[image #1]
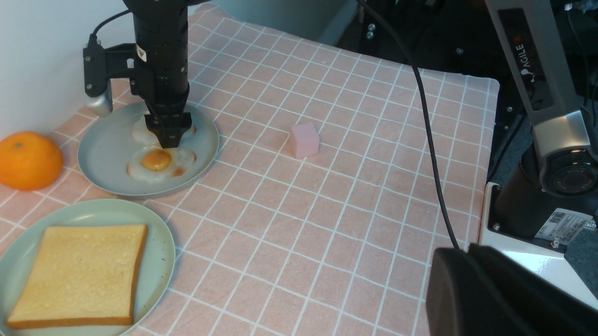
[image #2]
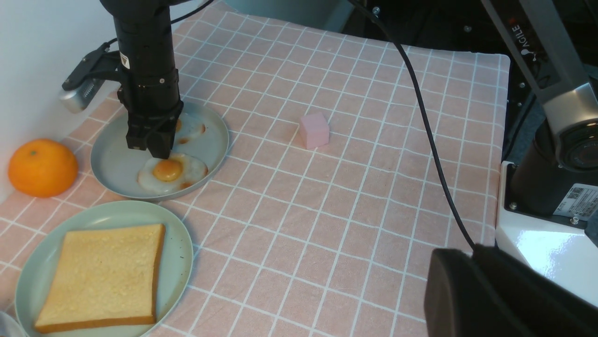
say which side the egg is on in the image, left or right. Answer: left
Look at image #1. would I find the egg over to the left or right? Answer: left
